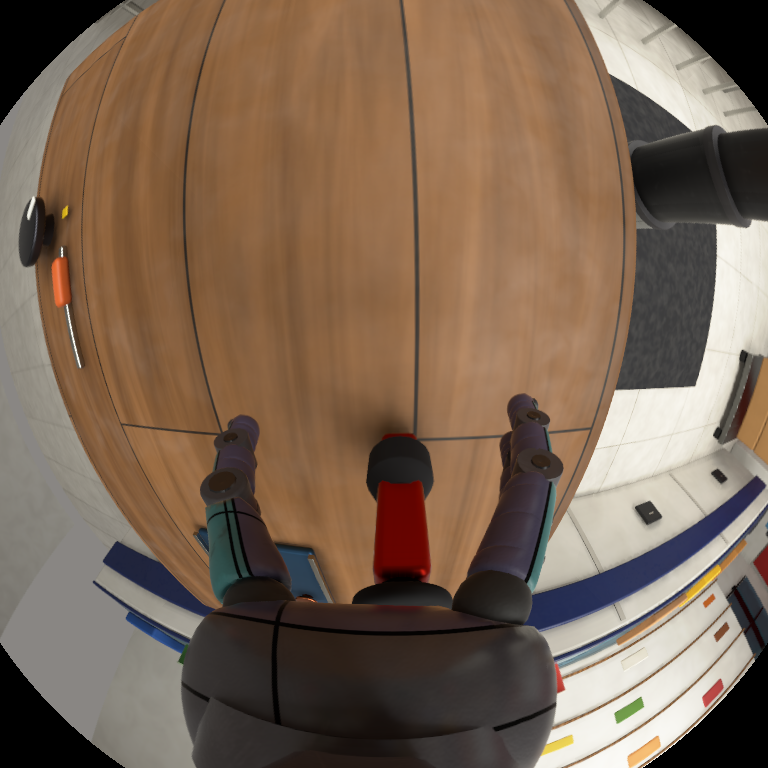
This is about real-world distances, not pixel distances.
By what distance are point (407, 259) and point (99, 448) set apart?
0.393 meters

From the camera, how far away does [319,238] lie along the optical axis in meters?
0.129

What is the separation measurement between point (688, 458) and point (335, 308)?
279.5 cm

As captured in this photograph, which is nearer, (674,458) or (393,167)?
(393,167)

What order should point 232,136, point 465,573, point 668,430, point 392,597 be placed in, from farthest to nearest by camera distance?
point 668,430, point 465,573, point 232,136, point 392,597

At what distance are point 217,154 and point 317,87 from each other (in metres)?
0.070

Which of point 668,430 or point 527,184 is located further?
point 668,430

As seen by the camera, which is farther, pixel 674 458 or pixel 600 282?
pixel 674 458

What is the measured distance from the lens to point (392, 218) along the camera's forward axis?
0.409 ft

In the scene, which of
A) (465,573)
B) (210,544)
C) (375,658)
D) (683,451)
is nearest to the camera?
(375,658)

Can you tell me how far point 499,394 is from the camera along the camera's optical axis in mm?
162

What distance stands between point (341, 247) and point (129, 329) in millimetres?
178

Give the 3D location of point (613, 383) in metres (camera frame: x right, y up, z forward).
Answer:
(0.168, 0.000, 0.156)

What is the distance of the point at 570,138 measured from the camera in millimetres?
94

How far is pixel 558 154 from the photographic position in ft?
0.328

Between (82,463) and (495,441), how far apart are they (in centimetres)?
330.6

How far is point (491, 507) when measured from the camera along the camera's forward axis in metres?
0.203

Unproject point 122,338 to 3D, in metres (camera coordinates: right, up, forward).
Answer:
(-0.210, 0.037, 0.152)

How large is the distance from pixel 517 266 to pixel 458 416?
0.316 feet

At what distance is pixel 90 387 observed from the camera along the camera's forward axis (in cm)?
17.2

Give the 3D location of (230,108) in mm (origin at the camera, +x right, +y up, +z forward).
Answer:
(-94, 168, 91)

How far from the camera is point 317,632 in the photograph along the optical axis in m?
0.023

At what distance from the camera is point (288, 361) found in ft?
0.517
